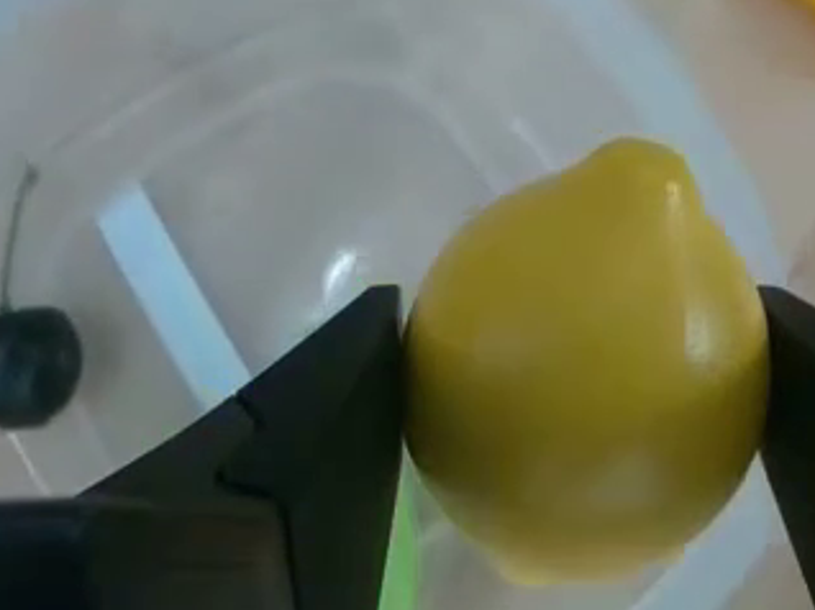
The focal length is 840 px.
Would the tupperware be on the right or left hand side of a person looking over the camera's shoulder?
1) left
2) right
1) left
If the yellow lemon-shaped toy had been mistakenly moved to exactly where the tupperware is, which way would it need to go back in the image, right or left?
1) right
2) left
1) right
Suppose the picture is drawn on a screen starting at its bottom row. Which shows up first, the tupperware or the dark cherry near x=16, y=367?
1) the dark cherry
2) the tupperware
1) the dark cherry
If the yellow lemon-shaped toy slid sideways at a constant speed, which way, left or right, would get it out of the photo sooner?
1) left
2) right
2) right
Would the tupperware need a longer hook than the yellow lemon-shaped toy to pull it in to the camera?
1) yes
2) no
1) yes
Rotating the picture 90 degrees counterclockwise, which would sit farther left, the dark cherry near x=16, y=367 or the tupperware?
1) the dark cherry
2) the tupperware
2) the tupperware
